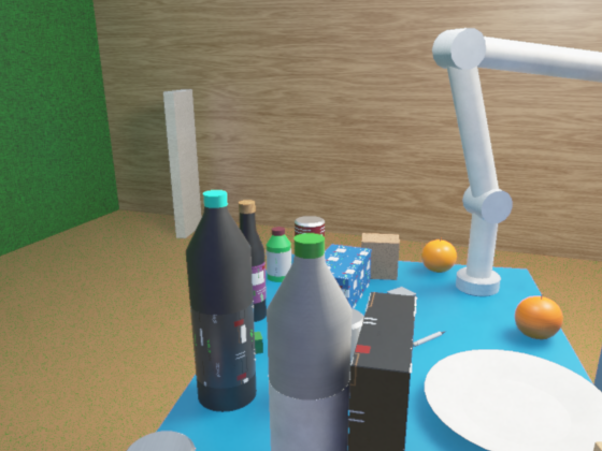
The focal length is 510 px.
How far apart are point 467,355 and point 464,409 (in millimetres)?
120

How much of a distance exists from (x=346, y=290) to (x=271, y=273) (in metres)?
0.239

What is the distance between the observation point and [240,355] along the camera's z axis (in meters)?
0.714

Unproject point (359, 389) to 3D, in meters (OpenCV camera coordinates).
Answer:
(0.055, 0.154, 0.477)

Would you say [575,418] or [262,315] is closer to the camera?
[575,418]

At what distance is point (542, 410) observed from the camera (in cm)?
71.9

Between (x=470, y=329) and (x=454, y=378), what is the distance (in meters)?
0.193

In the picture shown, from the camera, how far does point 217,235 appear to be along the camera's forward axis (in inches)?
26.31

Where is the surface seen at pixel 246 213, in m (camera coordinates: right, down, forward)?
(-0.099, -0.021, 0.936)

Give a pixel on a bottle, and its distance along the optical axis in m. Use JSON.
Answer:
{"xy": [309, 384], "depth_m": 0.504}

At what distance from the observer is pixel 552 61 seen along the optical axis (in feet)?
3.162

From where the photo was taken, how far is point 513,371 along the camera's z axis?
80.4 centimetres

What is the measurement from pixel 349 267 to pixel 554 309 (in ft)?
1.242

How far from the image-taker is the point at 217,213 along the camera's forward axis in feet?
2.207

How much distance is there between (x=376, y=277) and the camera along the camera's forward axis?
1.178 meters

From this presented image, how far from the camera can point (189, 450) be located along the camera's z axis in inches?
24.03
